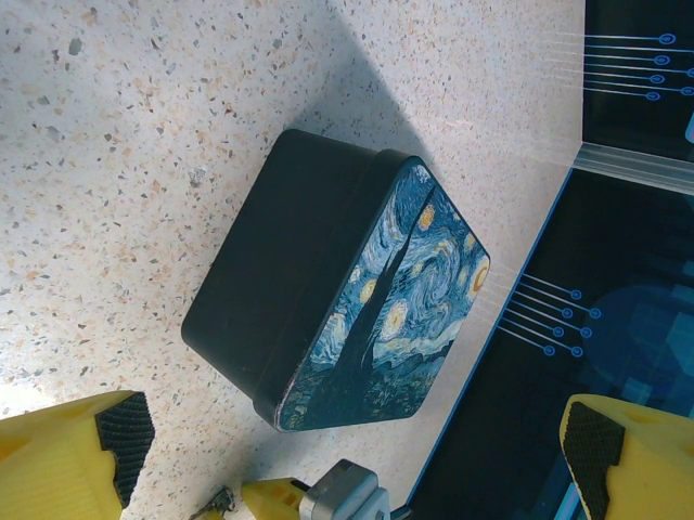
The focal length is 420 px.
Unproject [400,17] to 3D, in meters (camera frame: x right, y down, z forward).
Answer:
(0.032, -0.144, 0.250)

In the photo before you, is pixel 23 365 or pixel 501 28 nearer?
pixel 23 365

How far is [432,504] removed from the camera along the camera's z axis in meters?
0.741

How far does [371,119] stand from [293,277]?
0.435ft

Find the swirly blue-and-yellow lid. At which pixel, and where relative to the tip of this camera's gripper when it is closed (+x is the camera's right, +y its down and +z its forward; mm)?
[358, 294], offset (4, -20, 86)

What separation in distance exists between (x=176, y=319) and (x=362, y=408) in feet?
0.350

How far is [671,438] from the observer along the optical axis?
68mm

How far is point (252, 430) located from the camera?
11.20 inches

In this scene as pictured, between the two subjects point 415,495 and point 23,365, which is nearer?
point 23,365

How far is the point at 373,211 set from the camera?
168mm

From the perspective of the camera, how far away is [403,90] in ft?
0.913

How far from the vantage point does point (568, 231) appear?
2.567 feet

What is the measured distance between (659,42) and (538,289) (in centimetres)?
41.4

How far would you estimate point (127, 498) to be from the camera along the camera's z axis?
3.42 inches

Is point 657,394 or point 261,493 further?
point 657,394

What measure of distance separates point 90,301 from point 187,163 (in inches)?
2.69

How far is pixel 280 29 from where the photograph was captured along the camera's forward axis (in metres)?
0.189

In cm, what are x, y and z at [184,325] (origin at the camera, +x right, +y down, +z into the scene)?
(-7.9, 3.2, 20.5)
